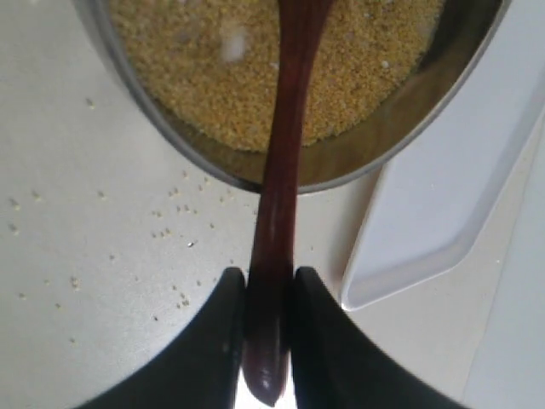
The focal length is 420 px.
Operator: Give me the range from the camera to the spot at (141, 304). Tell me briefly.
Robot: Maybe 201 millimeters.
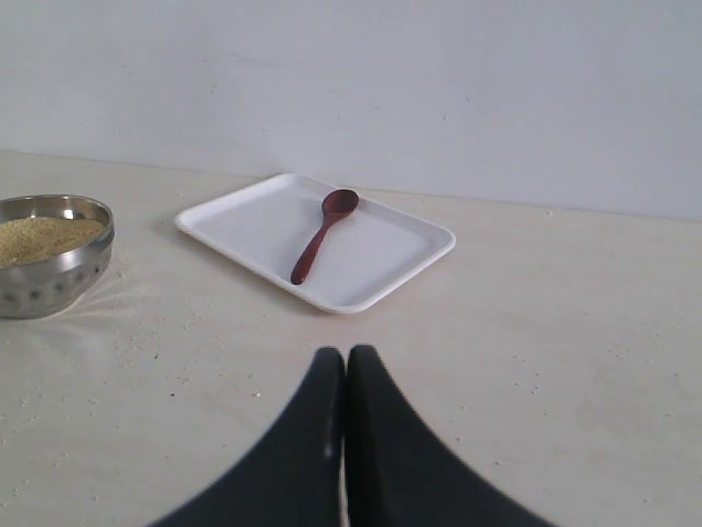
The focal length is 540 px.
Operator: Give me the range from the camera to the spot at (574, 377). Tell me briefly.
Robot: Maybe 409 millimeters.
